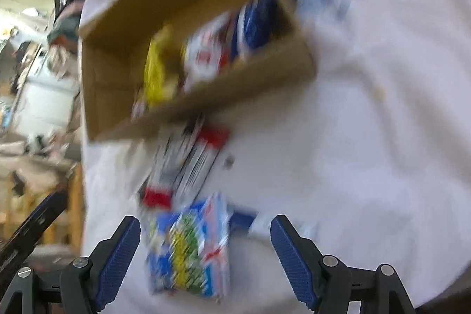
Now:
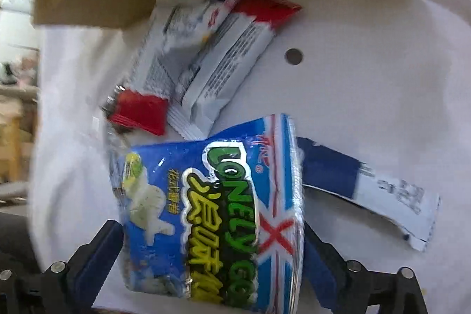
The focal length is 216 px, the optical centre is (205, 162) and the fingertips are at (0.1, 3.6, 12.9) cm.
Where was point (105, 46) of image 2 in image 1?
[135, 149]
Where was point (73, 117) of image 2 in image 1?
[115, 198]
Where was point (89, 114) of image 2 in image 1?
[127, 196]
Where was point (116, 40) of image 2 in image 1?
[141, 147]
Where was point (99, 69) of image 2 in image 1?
[132, 166]
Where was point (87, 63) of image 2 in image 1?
[123, 160]
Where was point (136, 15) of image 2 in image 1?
[151, 132]
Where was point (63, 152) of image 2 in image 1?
[107, 221]
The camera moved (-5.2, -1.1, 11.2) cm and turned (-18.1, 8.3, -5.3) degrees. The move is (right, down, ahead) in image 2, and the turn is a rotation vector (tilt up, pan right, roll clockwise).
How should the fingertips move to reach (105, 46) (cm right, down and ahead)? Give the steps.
Match in image 1: (135, 149)
Lens distortion: too large to triangulate
Depth ~ 18.1 cm
Right of the camera ~ -10.2 cm
Down from the camera ~ -11.9 cm
From the fingertips = (right, down, depth) - fingertips = (-10.2, -11.9, 18.1) - (0.1, 3.6, 12.9) = (-10.3, -15.5, 5.2) cm
Is that point where the fingertips would close? no
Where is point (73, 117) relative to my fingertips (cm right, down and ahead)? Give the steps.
Match in image 1: (115, 198)
Lens distortion: too large to triangulate
Depth ~ 21.5 cm
Right of the camera ~ -15.5 cm
Down from the camera ~ -5.3 cm
From the fingertips = (right, down, depth) - fingertips = (-15.5, -5.3, 21.5) - (0.1, 3.6, 12.9) = (-15.6, -8.9, 8.6) cm
Is that point where the fingertips would close? no
